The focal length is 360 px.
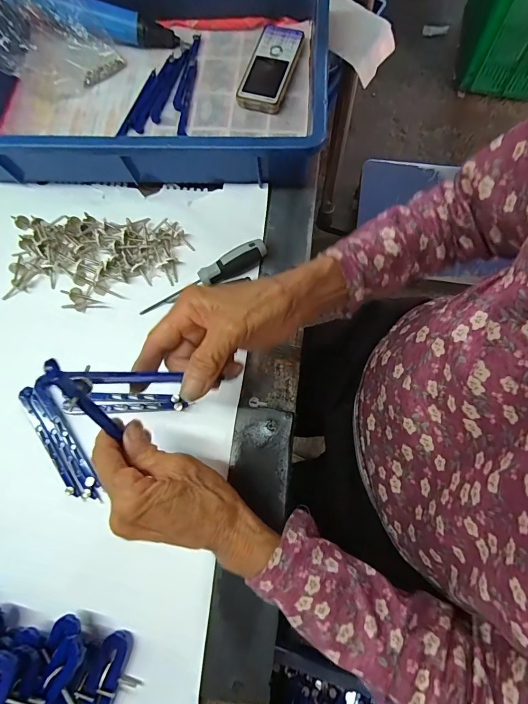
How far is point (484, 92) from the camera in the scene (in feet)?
4.57

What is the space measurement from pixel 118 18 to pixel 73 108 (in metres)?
0.13

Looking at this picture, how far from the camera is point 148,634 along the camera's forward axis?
0.29 m

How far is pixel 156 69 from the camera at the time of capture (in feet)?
1.57

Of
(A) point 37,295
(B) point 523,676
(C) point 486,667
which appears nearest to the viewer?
(B) point 523,676

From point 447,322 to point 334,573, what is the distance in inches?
7.98

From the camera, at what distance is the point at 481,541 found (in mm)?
221

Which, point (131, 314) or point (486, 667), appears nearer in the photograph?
point (486, 667)

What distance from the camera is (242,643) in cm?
27.2

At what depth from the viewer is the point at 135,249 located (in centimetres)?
39.5

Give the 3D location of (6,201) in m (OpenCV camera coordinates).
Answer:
(-0.318, -0.186, 0.445)

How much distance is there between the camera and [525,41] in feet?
3.90

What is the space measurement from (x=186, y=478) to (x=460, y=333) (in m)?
0.21

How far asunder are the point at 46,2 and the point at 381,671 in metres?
0.74

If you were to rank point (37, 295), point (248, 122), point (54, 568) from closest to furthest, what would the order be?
1. point (54, 568)
2. point (37, 295)
3. point (248, 122)

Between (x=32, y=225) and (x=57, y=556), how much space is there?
35.4 centimetres

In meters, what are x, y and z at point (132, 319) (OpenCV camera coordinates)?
(-0.140, -0.035, 0.383)

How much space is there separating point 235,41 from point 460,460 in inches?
23.49

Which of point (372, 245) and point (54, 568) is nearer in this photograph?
point (372, 245)

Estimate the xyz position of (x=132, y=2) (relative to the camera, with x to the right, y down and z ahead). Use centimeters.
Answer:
(-19.0, -50.5, 51.0)

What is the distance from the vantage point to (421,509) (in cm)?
28.3

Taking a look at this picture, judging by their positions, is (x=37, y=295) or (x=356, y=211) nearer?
(x=37, y=295)

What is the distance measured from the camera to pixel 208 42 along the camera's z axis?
19.41 inches
